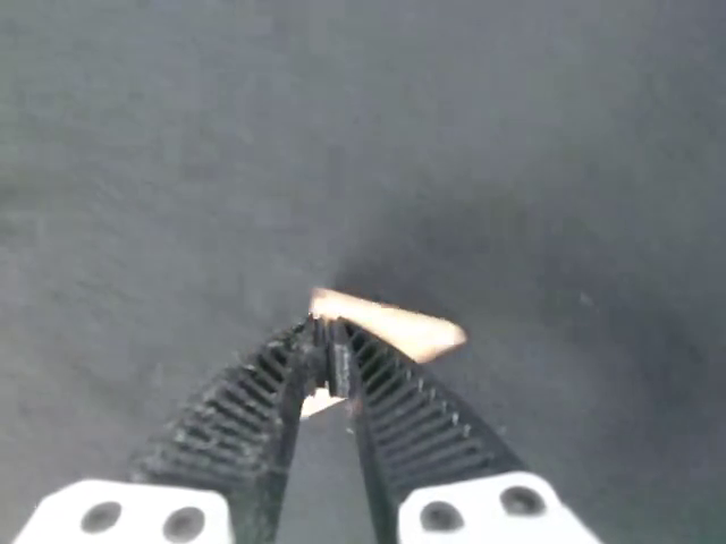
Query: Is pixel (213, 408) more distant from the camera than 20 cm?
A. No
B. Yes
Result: A.
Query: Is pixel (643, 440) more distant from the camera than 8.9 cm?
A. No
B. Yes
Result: B.
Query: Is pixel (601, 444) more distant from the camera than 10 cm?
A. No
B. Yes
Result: B.
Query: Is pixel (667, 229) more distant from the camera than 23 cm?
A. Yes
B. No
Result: B.
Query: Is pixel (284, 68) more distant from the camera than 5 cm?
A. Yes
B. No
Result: A.
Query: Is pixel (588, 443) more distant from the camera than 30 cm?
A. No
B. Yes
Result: A.
